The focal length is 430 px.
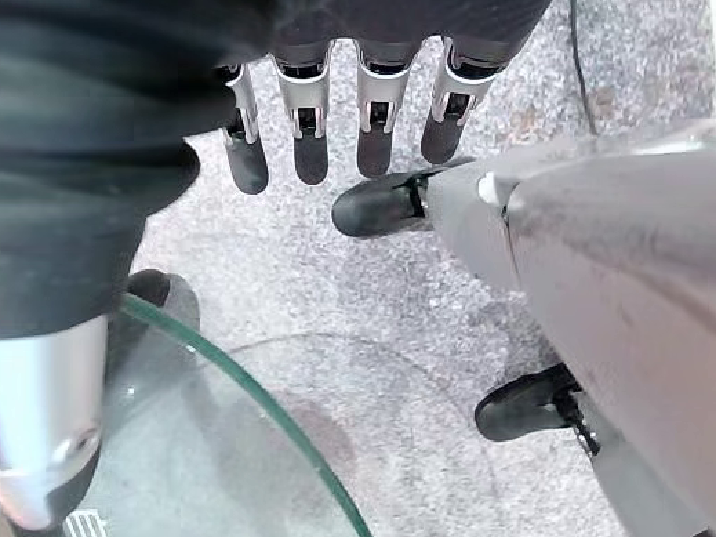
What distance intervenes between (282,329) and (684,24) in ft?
2.063

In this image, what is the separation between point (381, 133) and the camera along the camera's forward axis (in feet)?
0.537

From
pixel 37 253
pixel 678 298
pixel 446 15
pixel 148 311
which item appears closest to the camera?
pixel 37 253

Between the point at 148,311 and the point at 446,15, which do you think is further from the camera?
the point at 148,311

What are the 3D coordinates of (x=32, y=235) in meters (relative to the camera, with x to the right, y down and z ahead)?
(-0.039, -0.004, 0.050)

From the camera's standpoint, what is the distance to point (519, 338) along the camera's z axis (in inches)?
24.58

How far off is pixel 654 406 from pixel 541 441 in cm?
60.3

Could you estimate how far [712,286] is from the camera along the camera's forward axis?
9.8 cm

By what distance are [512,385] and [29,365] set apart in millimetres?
637

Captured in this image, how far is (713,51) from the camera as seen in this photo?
0.549 m

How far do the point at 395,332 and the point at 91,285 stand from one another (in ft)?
1.899

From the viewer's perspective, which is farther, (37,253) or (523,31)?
(523,31)

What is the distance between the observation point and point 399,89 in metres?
0.142

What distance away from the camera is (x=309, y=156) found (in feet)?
0.495

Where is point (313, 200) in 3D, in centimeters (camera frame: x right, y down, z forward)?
(-6.0, -9.1, 58.9)

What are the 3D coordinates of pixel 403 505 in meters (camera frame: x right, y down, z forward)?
(0.070, 0.369, 0.690)

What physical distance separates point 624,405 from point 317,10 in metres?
0.139

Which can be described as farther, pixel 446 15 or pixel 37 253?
pixel 446 15

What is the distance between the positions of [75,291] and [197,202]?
0.561m

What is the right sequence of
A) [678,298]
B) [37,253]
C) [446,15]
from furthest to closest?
[678,298]
[446,15]
[37,253]

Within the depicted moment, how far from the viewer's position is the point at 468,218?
28.9 cm

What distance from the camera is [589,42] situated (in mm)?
549

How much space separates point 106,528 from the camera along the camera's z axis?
227 mm
